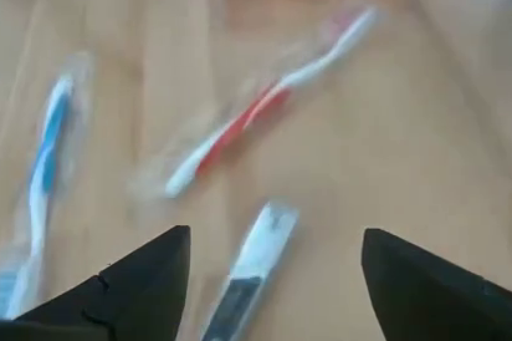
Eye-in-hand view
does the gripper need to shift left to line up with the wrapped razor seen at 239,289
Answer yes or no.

yes

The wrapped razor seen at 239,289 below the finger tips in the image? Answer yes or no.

yes

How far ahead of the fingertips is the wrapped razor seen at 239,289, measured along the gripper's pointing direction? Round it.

around 0.04 meters

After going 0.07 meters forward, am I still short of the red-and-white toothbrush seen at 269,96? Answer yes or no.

yes

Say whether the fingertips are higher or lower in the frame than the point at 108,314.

higher

